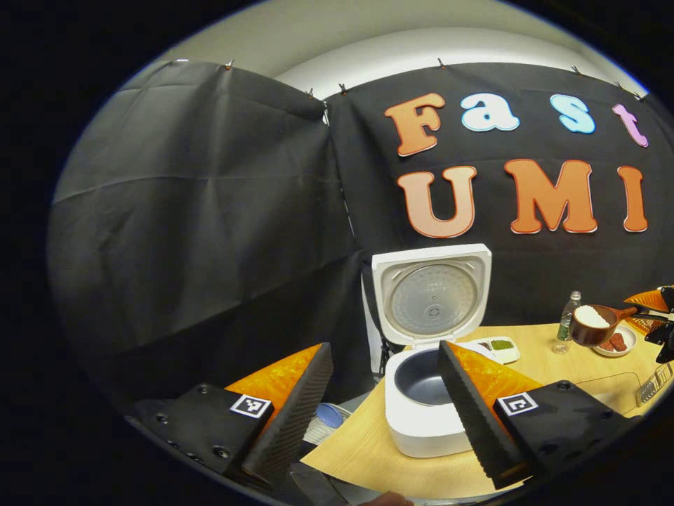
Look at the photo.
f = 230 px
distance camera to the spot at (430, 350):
0.42 m
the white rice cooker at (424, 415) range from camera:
0.24 m
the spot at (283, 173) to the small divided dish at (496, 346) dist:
1.02 m
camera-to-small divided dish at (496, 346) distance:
0.51 m
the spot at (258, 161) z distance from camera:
0.70 m
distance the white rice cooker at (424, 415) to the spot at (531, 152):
0.92 m
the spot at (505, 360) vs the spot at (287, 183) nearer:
the spot at (505, 360)
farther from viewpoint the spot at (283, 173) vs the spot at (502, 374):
the spot at (283, 173)
